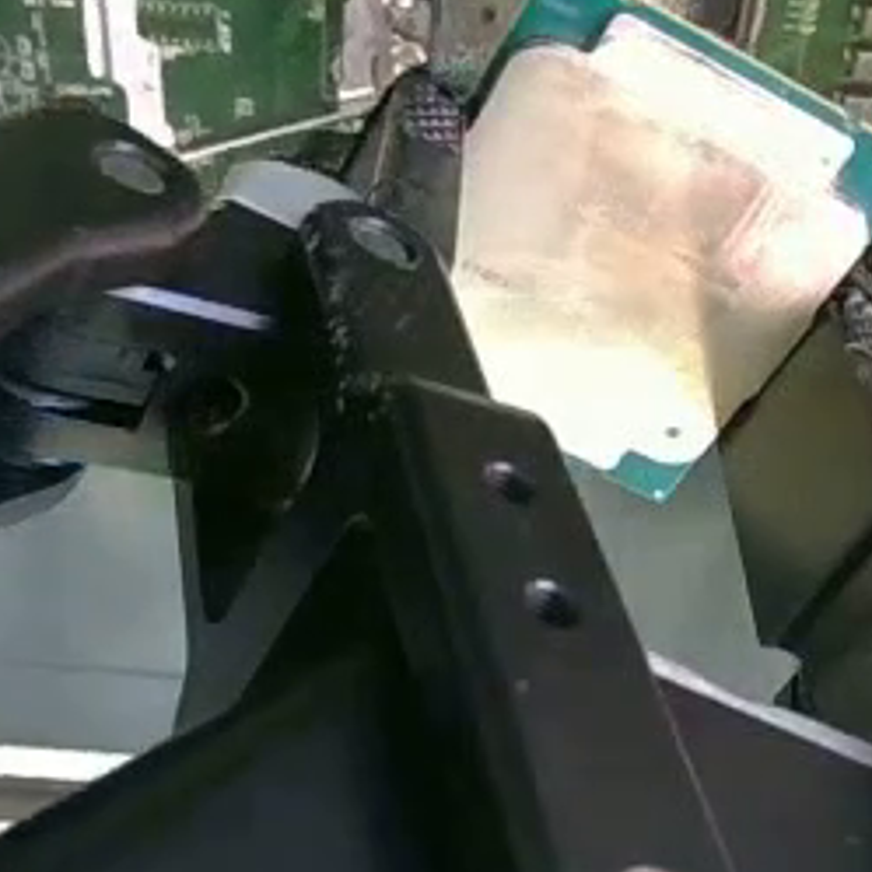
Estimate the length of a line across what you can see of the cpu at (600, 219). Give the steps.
Real span ≈ 4.2 cm
Edges: (463, 137), (800, 339)
Span in the image = sqrt((800 - 463)^2 + (339 - 137)^2) = 393 px
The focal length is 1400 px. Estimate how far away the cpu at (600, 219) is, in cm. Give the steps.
Distance = focal length * real span / span in the image = 1400 * 4.2 / 393 = 15.0 cm
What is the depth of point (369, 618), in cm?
8.4
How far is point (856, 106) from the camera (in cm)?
31.4
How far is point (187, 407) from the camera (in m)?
0.11
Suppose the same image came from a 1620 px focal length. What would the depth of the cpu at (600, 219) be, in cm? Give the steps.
Distance = focal length * real span / span in the image = 1620 * 4.2 / 393 = 17.3 cm
